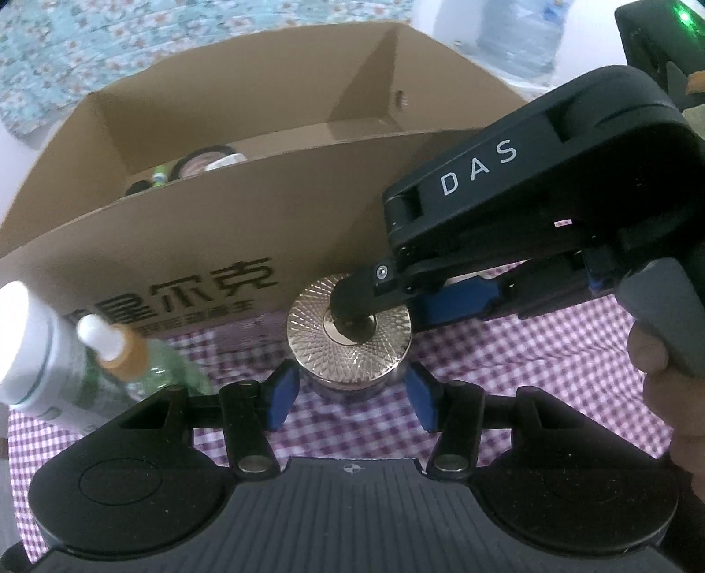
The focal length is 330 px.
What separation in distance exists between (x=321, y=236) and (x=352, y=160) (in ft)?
0.153

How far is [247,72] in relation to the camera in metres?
0.247

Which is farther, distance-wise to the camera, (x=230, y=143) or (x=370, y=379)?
(x=230, y=143)

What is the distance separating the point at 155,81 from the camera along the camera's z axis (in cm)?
21.7

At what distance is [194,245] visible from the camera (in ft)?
0.462

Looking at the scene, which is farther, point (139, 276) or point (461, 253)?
point (139, 276)

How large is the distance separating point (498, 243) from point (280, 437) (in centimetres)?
15.0

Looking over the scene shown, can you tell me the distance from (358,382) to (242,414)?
0.202 ft

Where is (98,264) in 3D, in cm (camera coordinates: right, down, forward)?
(-12.1, -1.3, 12.4)

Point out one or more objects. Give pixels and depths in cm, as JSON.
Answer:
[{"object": "checked cloth", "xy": [529, 375], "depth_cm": 18.9}, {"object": "cardboard box", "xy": [220, 229], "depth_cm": 13.9}, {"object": "gold-lidded jar", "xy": [351, 363], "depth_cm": 13.8}]

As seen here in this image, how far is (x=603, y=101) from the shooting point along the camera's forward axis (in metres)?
0.051

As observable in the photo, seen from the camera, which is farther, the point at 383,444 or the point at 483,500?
the point at 383,444

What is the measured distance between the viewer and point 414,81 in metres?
0.254

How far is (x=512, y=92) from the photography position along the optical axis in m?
0.157

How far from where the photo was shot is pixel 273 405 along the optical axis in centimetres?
9.9

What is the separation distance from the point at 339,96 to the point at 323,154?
0.739 ft

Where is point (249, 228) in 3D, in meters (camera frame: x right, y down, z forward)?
(-0.047, -0.028, 0.145)

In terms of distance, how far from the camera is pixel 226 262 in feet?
0.519
